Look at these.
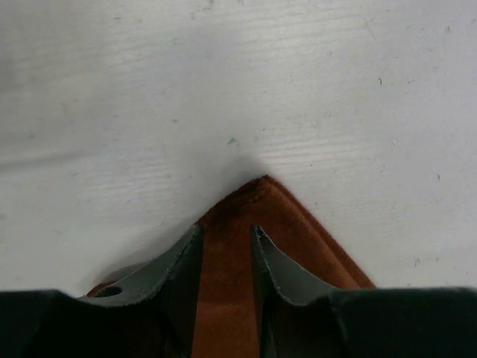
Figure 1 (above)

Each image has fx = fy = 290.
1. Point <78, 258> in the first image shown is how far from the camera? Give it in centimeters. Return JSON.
{"value_cm": 18.3}
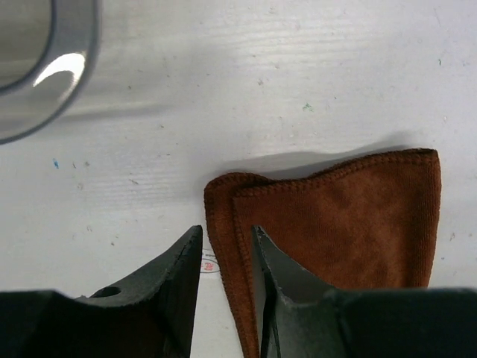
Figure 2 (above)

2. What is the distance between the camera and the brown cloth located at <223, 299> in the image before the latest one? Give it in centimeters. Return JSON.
{"value_cm": 19.4}
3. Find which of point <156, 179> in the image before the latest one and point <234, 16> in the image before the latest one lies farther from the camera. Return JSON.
{"value": "point <156, 179> in the image before the latest one"}
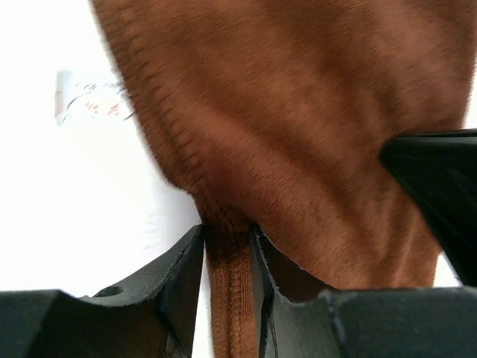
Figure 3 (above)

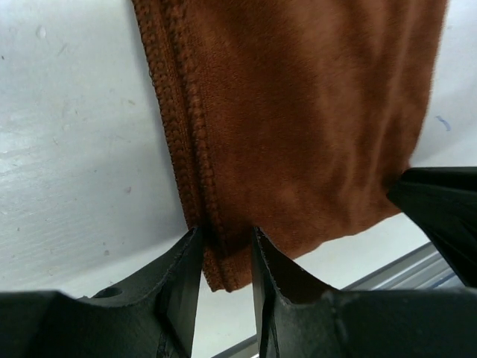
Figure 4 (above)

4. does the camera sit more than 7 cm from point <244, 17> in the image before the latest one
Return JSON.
{"value": true}
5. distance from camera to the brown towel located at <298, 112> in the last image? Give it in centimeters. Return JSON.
{"value_cm": 14.0}
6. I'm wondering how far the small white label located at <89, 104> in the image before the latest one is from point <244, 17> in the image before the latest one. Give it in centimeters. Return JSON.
{"value_cm": 7.2}
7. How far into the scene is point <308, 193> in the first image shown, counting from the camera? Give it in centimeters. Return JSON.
{"value_cm": 17.8}
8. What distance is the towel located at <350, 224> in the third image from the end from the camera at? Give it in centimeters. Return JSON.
{"value_cm": 19.5}
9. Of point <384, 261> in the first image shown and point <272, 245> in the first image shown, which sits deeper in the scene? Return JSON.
{"value": "point <384, 261> in the first image shown"}
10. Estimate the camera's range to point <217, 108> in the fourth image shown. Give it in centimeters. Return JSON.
{"value_cm": 12.6}
